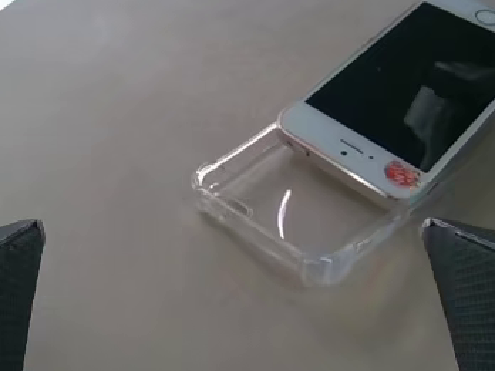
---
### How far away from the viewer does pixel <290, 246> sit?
It's 17.4 cm away.

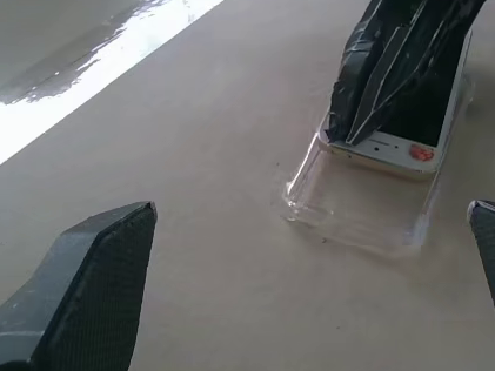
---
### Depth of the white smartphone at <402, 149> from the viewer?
19.5 cm.

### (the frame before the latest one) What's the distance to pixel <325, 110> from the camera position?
I'd estimate 20.7 cm.

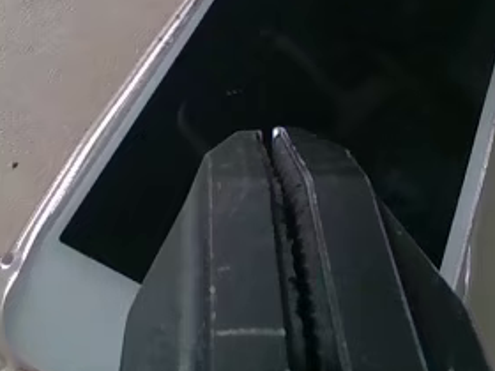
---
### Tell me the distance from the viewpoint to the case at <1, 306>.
That's 9.2 cm.

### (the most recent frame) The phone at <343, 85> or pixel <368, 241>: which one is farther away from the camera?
The phone at <343, 85> is the farther one.

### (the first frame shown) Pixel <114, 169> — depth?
It's 18.7 cm away.

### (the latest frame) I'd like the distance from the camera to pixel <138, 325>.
Somewhere near 6.4 cm.

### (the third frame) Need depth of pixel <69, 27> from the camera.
13.0 cm or so.

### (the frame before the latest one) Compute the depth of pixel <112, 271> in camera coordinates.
Close to 7.7 cm.

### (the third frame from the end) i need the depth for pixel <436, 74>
Its depth is about 22.2 cm.

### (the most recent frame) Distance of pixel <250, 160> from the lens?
Its depth is about 8.3 cm.

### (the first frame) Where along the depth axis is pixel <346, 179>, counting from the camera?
Depth: 19.4 cm.

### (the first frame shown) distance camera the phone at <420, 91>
The camera is 21.6 cm from the phone at <420, 91>.

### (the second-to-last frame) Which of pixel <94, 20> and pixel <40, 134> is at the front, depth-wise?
Pixel <40, 134> sits closer.

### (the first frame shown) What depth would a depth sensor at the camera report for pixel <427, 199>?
19.1 cm from the camera.

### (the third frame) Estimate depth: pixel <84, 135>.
Around 11.9 cm.

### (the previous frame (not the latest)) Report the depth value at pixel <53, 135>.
Estimated at 22.6 cm.

